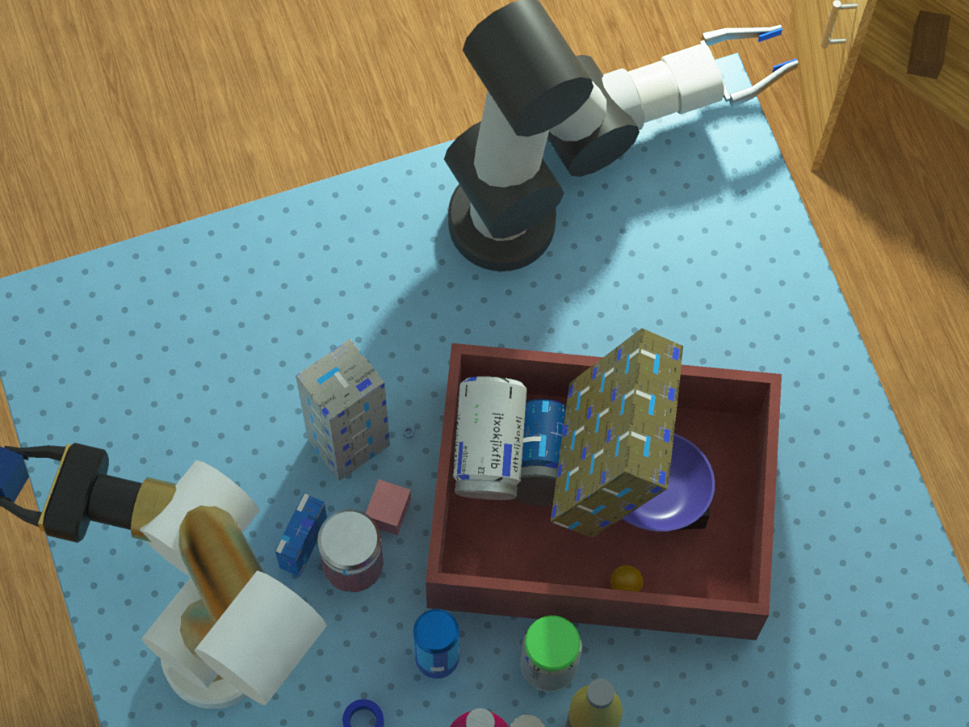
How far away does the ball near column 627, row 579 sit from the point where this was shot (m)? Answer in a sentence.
The z-distance from the camera to the ball near column 627, row 579 is 2.73 meters.
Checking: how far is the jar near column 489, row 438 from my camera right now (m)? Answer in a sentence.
The jar near column 489, row 438 sits 2.66 meters from the camera.
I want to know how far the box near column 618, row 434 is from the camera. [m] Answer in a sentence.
The box near column 618, row 434 lies at roughly 2.58 meters from the camera.
